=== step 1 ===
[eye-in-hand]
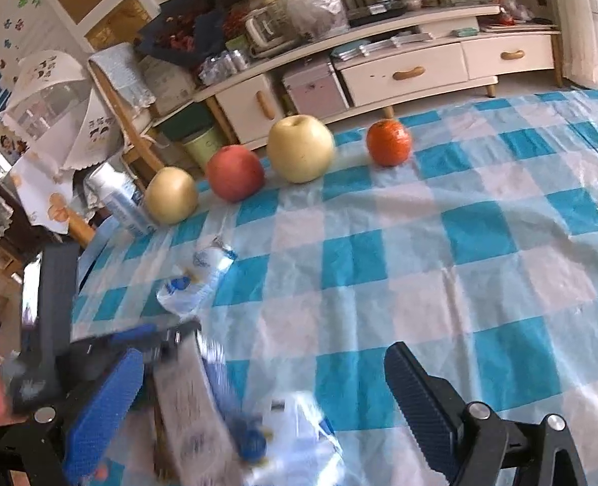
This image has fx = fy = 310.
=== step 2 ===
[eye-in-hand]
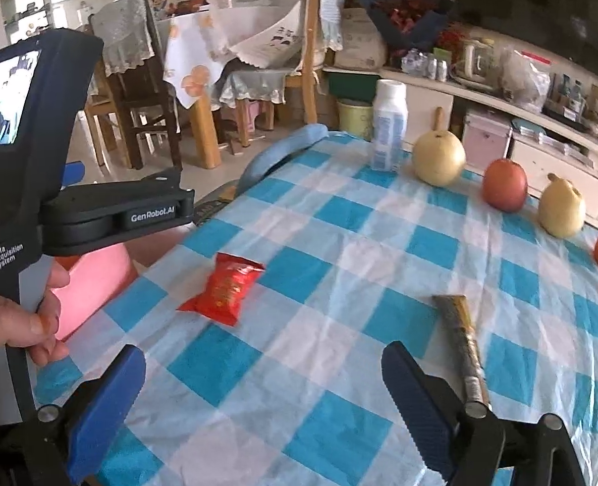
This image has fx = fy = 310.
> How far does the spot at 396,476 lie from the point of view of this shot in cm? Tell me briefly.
15 cm.
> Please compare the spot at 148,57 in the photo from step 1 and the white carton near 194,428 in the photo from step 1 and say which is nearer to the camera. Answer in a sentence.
The white carton near 194,428 in the photo from step 1 is closer to the camera.
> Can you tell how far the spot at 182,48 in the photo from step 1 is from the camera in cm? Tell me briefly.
111 cm from the camera.
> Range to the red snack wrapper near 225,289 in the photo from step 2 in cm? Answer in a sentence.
Its depth is about 25 cm.
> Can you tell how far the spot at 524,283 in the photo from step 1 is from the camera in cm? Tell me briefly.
Approximately 18 cm.
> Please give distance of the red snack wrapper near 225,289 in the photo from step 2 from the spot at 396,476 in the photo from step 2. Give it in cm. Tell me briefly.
19 cm
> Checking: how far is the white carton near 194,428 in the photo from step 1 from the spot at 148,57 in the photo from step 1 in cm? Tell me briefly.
Around 166 cm, point to point.
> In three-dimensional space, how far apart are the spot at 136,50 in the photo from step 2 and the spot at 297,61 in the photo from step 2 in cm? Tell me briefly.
~71 cm
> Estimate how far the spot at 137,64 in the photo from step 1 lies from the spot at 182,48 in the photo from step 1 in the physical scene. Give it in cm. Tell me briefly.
Approximately 33 cm.
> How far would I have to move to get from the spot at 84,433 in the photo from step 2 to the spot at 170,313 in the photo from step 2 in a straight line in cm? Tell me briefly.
roughly 21 cm
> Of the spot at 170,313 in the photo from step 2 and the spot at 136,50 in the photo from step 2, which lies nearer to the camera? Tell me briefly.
Closer: the spot at 170,313 in the photo from step 2
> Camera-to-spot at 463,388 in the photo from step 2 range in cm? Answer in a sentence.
It's 19 cm away.
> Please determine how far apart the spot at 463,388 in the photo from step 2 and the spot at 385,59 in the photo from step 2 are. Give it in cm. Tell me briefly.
Roughly 150 cm.
